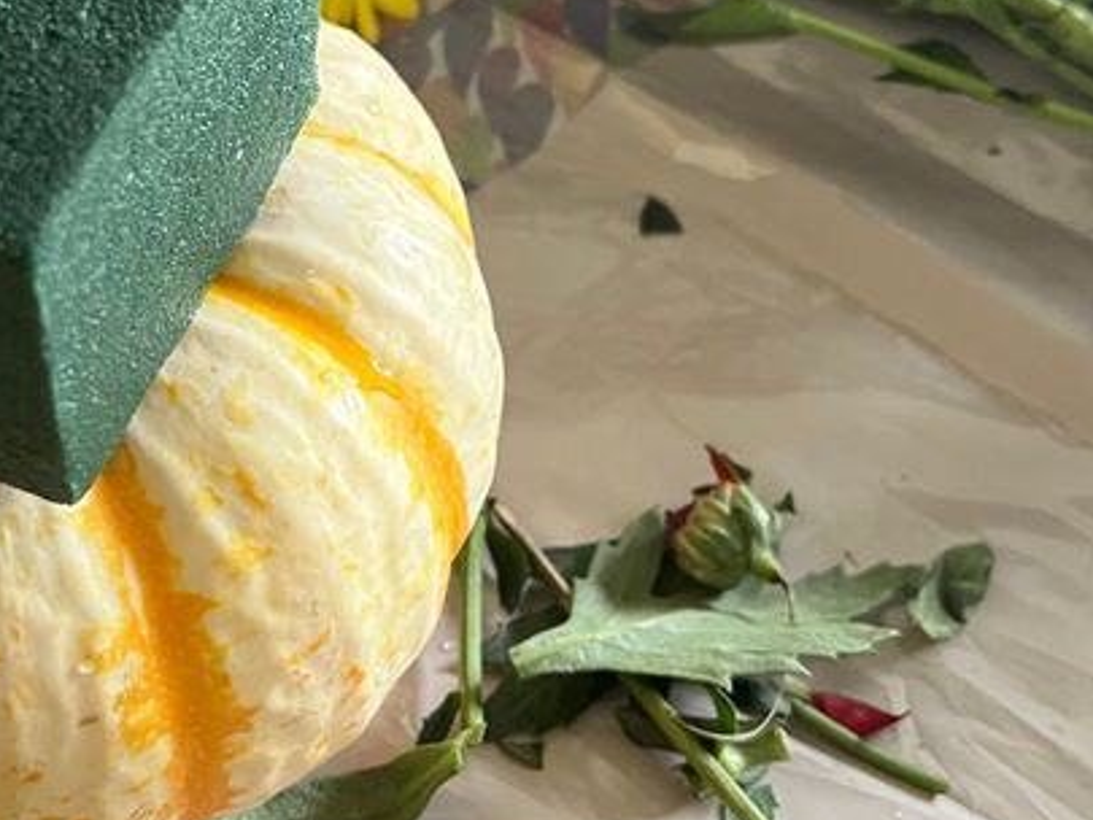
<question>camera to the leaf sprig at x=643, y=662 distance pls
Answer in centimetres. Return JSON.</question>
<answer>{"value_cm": 45.7}</answer>
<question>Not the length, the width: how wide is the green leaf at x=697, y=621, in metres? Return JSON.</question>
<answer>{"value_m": 0.022}</answer>
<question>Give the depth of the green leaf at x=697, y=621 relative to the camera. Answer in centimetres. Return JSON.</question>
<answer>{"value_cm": 46.5}</answer>
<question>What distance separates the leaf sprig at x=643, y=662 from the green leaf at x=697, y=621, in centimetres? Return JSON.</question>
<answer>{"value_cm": 1.2}</answer>
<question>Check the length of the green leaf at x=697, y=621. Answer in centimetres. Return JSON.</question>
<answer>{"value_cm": 4.7}</answer>
